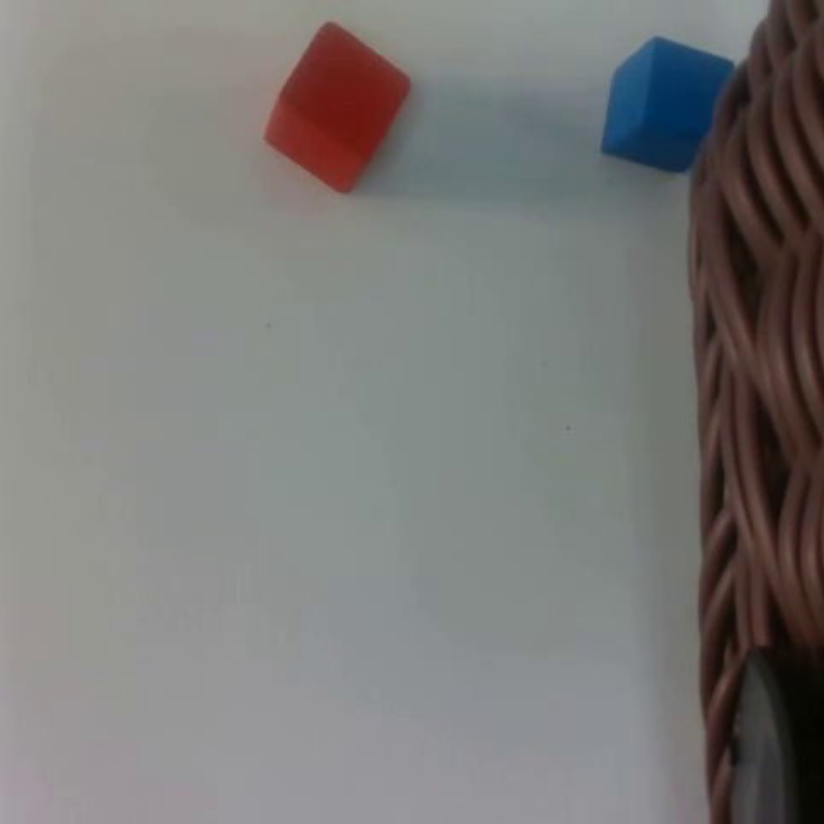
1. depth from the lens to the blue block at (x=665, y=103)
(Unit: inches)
12.8 in
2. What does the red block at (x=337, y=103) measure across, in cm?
3.0 cm
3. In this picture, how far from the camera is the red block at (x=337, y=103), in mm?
290 mm
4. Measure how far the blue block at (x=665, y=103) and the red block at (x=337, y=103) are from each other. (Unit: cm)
10.4 cm
